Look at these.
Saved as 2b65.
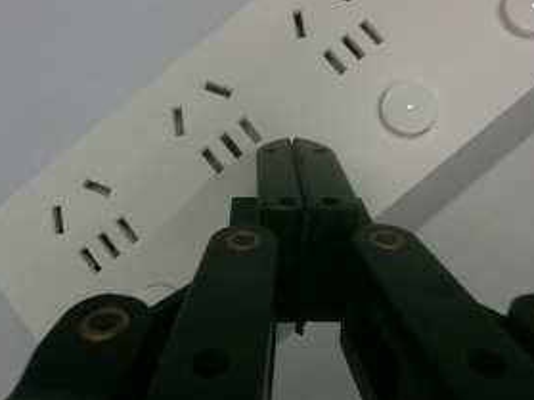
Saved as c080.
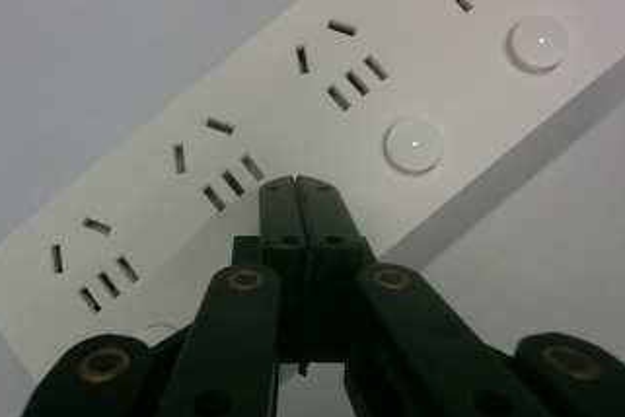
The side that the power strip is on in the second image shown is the left.
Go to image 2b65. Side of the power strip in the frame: left.
